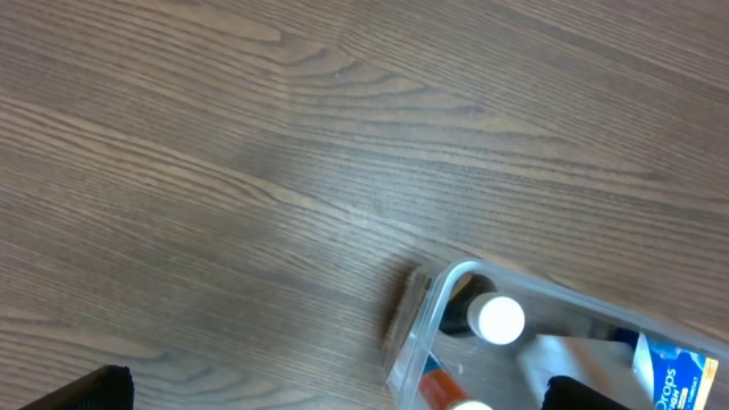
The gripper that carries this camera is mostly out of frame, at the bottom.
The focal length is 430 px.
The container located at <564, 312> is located 0.362m from the end effector's fingertips.
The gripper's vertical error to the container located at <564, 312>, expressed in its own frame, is 0.159m down.
